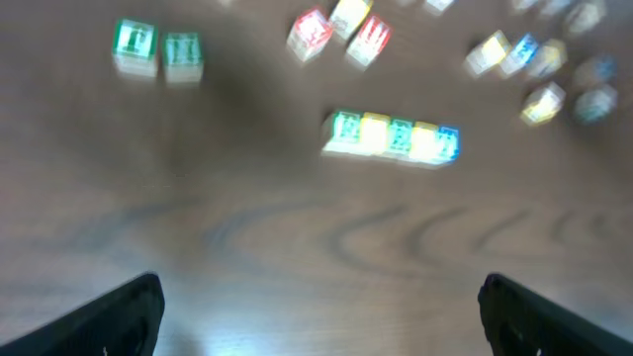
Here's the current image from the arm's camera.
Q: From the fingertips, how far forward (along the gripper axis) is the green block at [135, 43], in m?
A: 0.207 metres forward.
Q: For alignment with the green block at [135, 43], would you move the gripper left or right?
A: Left, as far as I can tell.
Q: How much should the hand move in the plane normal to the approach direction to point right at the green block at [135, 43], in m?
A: You'd move 0.147 metres left and 0.057 metres up.
